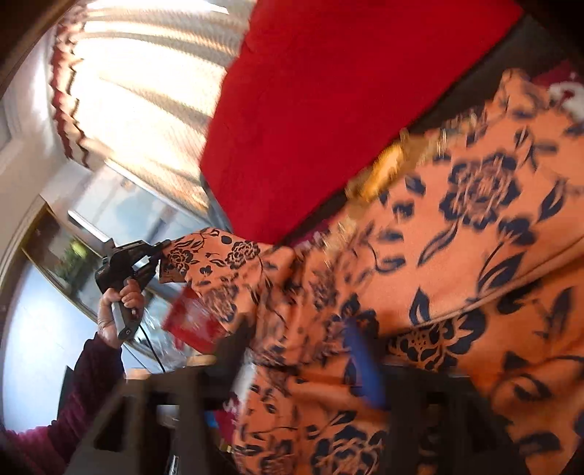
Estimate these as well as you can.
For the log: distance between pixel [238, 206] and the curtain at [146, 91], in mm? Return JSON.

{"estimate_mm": 838}

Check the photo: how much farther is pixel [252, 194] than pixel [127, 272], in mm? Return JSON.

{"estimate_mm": 288}

